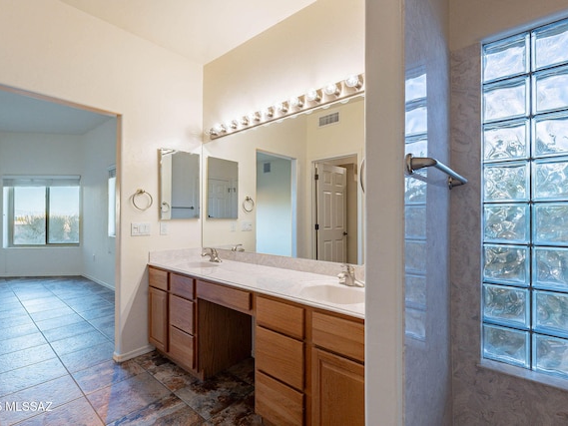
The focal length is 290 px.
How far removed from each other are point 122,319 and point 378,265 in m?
2.39

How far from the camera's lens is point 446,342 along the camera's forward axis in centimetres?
129

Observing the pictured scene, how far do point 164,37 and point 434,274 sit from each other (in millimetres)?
2757

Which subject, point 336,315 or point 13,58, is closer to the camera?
point 336,315

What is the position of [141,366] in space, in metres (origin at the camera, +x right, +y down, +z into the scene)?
(-1.14, 1.23, 2.32)

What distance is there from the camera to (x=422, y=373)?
0.94 m

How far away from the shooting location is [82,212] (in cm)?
550

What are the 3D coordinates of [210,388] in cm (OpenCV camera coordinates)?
(-51, 122, 203)

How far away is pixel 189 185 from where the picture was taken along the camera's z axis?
111 inches

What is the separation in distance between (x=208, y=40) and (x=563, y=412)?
3.19 metres

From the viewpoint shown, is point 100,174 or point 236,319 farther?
point 100,174

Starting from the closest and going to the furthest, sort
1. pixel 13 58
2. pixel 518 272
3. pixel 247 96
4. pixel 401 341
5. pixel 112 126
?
pixel 401 341, pixel 518 272, pixel 13 58, pixel 247 96, pixel 112 126

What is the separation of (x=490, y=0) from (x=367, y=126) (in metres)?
1.03

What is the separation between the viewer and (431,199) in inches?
41.7

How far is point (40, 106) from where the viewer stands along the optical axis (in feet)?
13.1

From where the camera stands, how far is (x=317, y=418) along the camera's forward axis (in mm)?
1384

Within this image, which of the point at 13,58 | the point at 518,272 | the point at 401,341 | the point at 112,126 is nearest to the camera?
the point at 401,341

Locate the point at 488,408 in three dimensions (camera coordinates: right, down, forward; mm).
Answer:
(893, 853, 1268)

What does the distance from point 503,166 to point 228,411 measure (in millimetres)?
2008

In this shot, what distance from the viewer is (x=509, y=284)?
4.17 ft

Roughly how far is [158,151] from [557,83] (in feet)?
8.80

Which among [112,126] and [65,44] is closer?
[65,44]

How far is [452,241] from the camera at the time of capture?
1.38 meters
